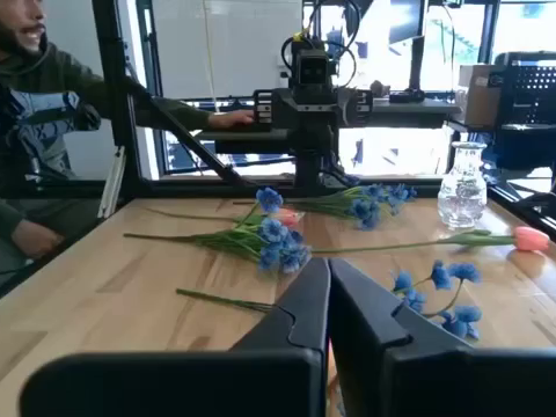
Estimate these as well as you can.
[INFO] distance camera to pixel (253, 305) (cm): 41.3
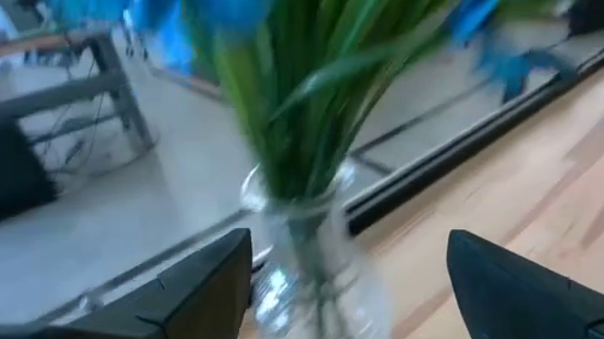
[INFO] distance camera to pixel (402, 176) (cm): 39.2
